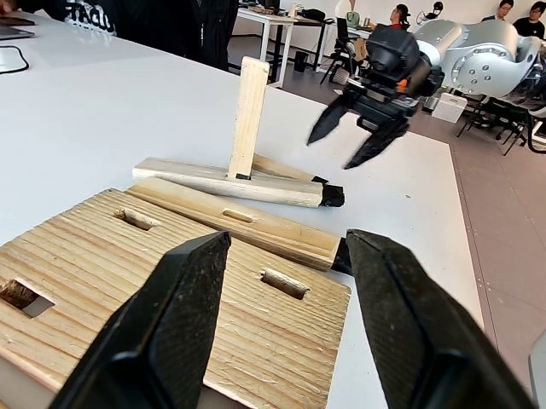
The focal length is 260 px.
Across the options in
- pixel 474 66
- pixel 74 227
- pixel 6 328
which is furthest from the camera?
pixel 474 66

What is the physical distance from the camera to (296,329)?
0.545 ft

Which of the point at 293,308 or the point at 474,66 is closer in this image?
the point at 293,308

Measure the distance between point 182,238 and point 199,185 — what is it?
0.11m

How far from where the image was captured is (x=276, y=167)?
343 mm

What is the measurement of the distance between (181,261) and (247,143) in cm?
23.9

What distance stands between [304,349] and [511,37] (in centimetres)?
35.8

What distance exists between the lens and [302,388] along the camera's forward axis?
0.14m

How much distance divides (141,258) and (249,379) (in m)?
0.11

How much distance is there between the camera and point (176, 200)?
0.806 ft

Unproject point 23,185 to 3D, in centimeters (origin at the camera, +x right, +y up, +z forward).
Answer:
(-26.0, 3.5, 25.9)

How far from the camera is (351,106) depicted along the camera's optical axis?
28.0 cm

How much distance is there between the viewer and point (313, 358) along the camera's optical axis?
154mm

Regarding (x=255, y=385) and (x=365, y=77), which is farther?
(x=365, y=77)

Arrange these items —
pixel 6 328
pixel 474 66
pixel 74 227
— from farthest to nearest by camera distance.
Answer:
pixel 474 66, pixel 74 227, pixel 6 328

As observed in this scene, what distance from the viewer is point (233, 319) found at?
16.4cm

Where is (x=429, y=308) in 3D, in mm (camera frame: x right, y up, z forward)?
(33, -20, 57)

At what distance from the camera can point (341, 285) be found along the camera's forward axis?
0.661 feet

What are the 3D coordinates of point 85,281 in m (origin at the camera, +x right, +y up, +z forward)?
(-0.124, -0.039, 0.165)

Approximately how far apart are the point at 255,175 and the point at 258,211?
0.262ft

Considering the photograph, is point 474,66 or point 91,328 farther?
point 474,66

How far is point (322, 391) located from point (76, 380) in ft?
0.42

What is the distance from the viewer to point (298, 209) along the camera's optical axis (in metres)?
0.31
